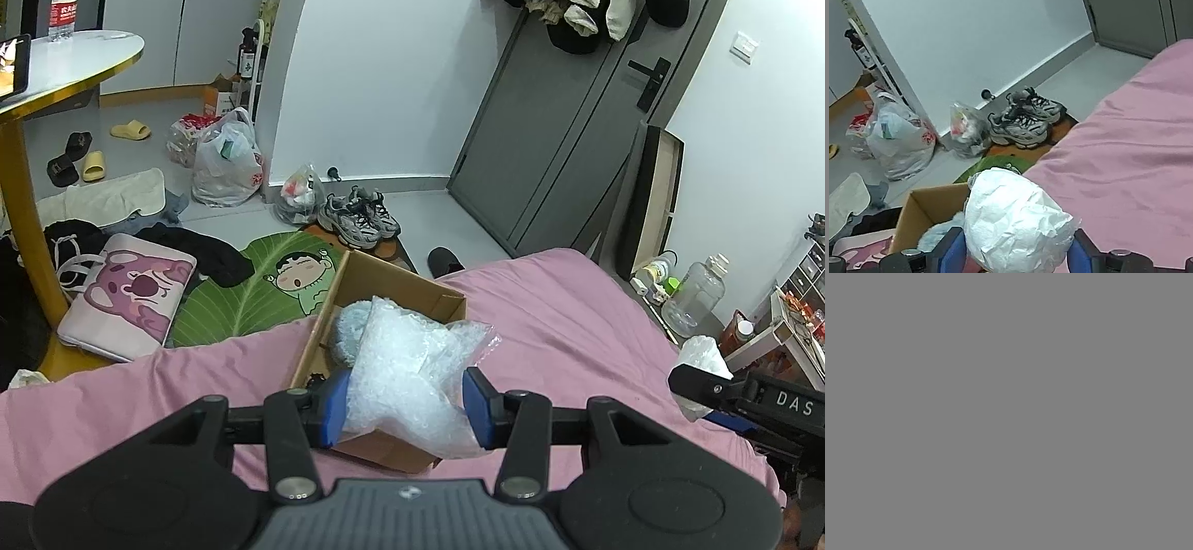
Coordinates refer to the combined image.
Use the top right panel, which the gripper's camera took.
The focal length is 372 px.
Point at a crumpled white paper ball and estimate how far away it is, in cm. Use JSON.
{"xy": [1017, 232], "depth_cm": 12.0}
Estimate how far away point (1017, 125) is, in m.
1.341
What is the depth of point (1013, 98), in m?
1.411
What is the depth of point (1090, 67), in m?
1.640
